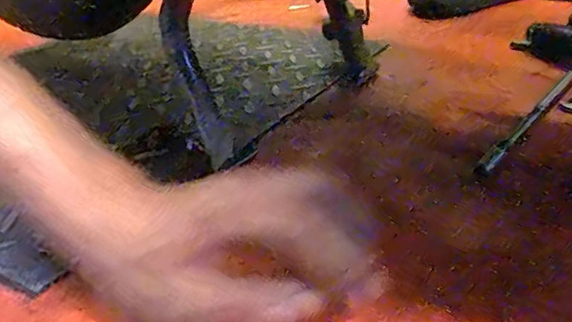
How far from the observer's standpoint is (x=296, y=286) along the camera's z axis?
24.1cm

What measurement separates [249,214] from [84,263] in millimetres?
90

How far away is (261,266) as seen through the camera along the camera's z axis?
24.4 cm

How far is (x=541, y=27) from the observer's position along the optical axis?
0.579 meters

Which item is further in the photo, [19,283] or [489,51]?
[489,51]

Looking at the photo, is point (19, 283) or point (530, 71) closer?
point (19, 283)

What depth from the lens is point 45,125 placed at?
0.296 metres

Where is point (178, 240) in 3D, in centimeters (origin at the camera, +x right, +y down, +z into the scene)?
(-4.8, 3.6, 25.2)

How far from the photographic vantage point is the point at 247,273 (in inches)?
9.65

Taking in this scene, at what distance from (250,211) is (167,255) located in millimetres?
43

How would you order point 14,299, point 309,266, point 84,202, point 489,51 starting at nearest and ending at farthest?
1. point 309,266
2. point 84,202
3. point 14,299
4. point 489,51

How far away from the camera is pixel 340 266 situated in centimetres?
23.6

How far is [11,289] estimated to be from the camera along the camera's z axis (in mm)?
366

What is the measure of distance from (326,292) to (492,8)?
2.120ft

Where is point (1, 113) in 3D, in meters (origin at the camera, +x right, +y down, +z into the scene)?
(-0.144, -0.025, 0.288)

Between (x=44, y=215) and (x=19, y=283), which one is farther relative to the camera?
(x=19, y=283)

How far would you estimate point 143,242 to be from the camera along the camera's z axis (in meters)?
0.257

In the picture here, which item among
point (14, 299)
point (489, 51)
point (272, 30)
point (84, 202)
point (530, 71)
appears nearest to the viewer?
point (84, 202)

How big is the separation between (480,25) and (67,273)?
58.3 centimetres

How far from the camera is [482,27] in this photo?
2.210ft

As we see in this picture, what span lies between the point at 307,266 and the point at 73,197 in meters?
0.125

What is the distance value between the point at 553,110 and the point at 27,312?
0.453m

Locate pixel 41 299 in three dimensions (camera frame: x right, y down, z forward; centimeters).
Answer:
(-14.9, 8.5, 35.3)
